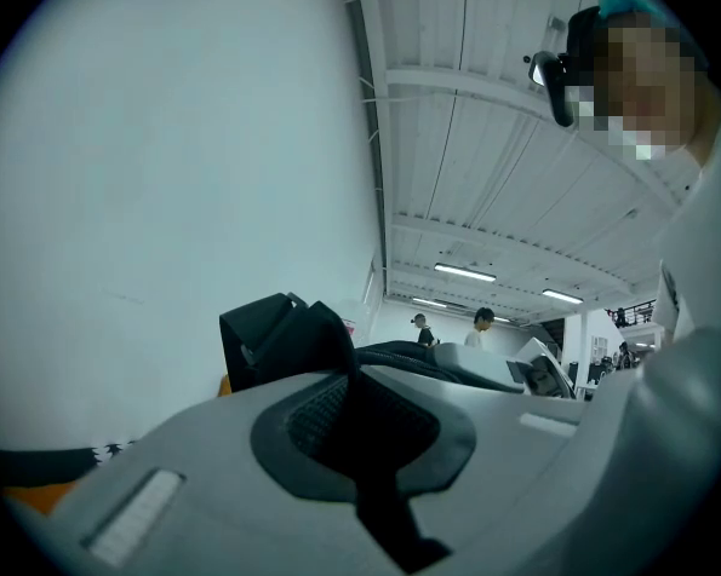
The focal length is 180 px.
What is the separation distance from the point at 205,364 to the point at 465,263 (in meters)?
3.948

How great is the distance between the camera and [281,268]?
0.735 m

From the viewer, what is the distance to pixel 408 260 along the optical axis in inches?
157.48

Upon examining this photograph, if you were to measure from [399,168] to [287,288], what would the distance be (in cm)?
180.2

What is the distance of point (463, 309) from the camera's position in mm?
5503

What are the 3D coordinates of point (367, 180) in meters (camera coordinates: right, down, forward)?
(0.077, -1.066, 1.644)

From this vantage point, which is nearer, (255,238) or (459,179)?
(255,238)

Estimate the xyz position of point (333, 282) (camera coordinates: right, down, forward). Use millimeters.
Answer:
(-206, -42, 1398)

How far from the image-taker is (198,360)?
1.328 feet

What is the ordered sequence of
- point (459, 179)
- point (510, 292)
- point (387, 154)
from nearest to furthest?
point (387, 154) < point (459, 179) < point (510, 292)

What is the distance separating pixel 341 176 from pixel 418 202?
1502mm

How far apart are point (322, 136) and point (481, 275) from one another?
3267 mm

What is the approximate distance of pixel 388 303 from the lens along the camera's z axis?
5981mm

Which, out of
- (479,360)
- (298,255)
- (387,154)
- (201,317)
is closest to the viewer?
(479,360)

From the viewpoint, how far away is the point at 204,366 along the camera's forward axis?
1.403 feet

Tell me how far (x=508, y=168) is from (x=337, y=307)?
2082mm

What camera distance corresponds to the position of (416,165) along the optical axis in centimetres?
165.7

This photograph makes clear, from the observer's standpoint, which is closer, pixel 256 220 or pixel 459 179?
pixel 256 220

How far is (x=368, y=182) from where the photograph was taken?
5.581 ft

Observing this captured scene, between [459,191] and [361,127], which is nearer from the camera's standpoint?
[361,127]

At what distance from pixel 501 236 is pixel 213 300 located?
125.69 inches

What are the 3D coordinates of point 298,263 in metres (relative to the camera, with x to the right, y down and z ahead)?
(-0.302, -0.121, 0.858)

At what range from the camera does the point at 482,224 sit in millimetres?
2180
